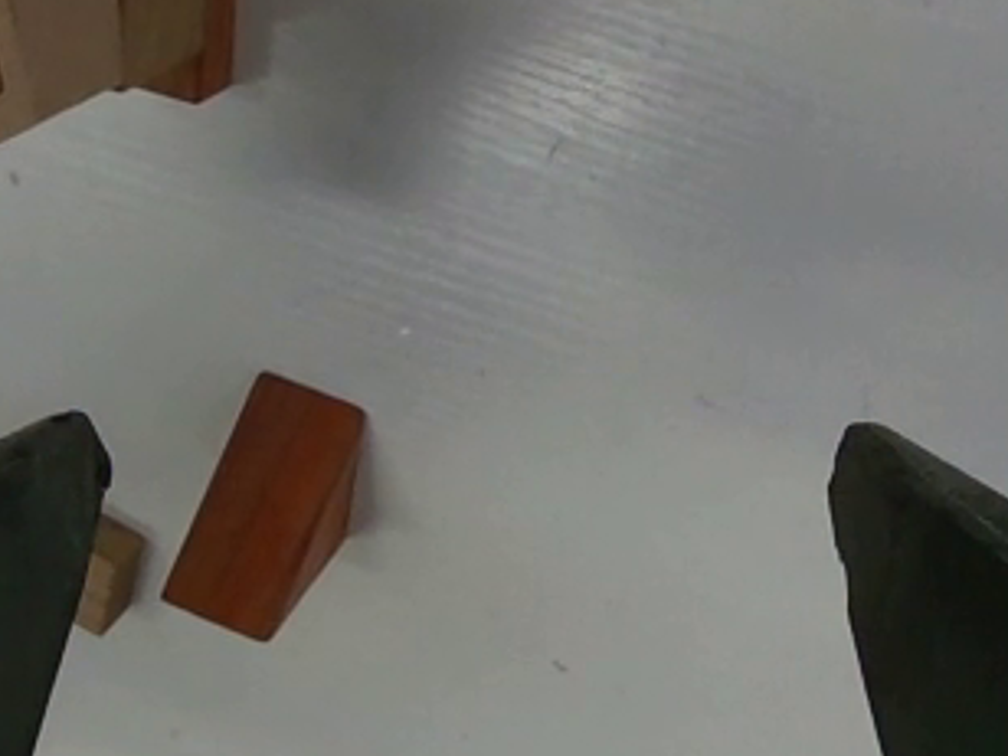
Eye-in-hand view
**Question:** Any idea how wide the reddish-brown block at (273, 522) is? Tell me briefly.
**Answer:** 36 mm or so.

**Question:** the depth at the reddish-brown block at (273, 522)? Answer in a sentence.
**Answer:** I'd estimate 308 mm.

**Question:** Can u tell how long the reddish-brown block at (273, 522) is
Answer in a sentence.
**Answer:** That's around 58 mm.

